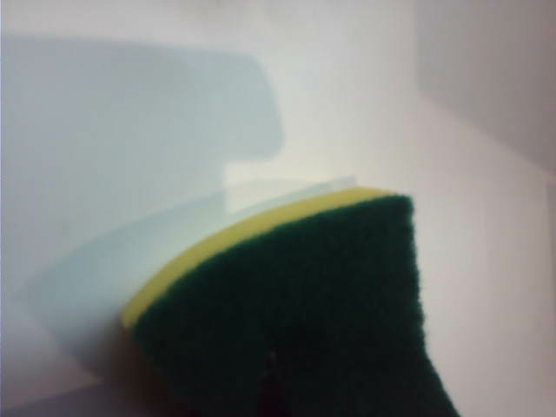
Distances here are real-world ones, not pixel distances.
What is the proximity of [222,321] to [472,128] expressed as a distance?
122 millimetres

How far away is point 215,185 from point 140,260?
0.025 m

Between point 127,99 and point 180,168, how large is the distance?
19 millimetres

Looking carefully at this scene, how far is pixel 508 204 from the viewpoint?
158 millimetres

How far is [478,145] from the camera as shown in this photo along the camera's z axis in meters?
0.150

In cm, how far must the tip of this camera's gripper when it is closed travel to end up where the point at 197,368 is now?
2.6

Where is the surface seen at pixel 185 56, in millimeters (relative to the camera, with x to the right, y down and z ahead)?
(-25, -38, 97)

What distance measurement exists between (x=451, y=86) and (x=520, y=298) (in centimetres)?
9.0

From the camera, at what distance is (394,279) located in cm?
9.2

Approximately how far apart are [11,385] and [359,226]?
0.259 feet

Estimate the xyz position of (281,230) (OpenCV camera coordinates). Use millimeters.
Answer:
(-1, 4, 81)

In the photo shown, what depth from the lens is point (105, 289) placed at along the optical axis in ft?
0.288

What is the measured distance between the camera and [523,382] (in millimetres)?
160

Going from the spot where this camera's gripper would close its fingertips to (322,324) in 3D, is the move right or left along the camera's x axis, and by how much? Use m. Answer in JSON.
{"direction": "right", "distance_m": 0.017}

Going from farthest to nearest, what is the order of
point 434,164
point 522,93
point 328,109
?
point 522,93
point 434,164
point 328,109

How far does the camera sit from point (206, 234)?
3.89 inches

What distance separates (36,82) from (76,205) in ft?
0.087

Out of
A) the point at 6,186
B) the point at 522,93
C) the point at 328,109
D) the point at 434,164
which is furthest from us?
the point at 522,93

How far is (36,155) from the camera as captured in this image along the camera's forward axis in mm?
82

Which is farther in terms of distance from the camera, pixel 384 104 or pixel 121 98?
pixel 384 104

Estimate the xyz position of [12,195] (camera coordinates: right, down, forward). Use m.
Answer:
(-0.055, -0.003, 0.080)

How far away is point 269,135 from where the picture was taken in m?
0.108

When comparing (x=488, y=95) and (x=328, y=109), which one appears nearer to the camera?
(x=328, y=109)

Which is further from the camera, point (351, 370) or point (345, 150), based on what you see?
point (345, 150)

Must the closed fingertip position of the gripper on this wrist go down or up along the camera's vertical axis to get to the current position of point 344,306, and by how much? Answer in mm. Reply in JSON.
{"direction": "up", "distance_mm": 17}

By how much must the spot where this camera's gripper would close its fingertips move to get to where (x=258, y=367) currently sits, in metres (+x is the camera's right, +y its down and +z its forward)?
(0.004, -0.008, -0.020)

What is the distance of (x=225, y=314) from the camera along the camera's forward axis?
7.4cm
